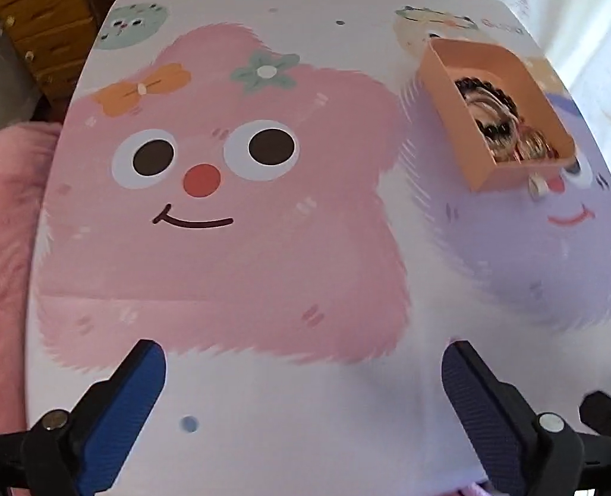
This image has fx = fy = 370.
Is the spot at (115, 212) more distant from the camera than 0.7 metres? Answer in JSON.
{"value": false}
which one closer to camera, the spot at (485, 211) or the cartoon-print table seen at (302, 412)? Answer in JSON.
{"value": "cartoon-print table seen at (302, 412)"}
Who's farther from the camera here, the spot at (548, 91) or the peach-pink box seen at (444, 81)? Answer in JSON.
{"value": "spot at (548, 91)"}
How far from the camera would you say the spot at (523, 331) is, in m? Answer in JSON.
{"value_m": 0.277}
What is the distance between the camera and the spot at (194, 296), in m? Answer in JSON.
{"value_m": 0.275}
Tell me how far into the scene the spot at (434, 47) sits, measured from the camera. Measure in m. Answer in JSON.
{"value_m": 0.351}
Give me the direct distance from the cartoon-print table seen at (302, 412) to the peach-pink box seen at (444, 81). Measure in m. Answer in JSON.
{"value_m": 0.329}
